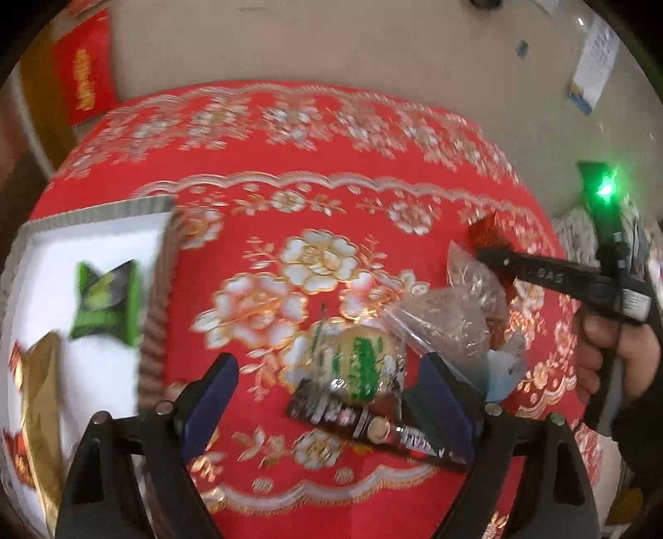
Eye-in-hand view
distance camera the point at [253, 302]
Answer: About 0.170 meters from the camera.
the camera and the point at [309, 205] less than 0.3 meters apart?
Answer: yes
